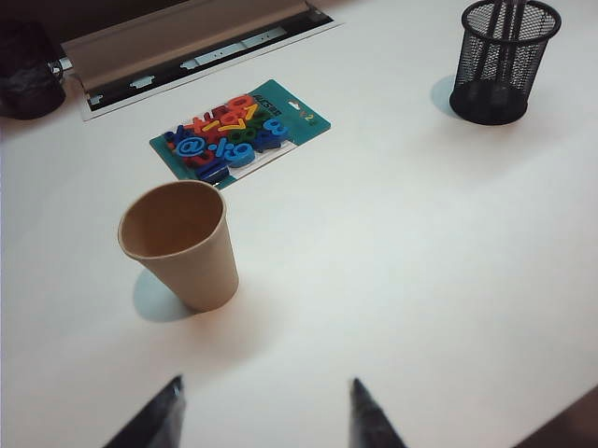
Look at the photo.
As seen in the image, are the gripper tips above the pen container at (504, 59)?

No.

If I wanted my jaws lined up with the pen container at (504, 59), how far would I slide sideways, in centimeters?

Approximately 19.2 centimetres to the right.

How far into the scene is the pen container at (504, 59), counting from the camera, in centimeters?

Depth: 40.4 centimetres.

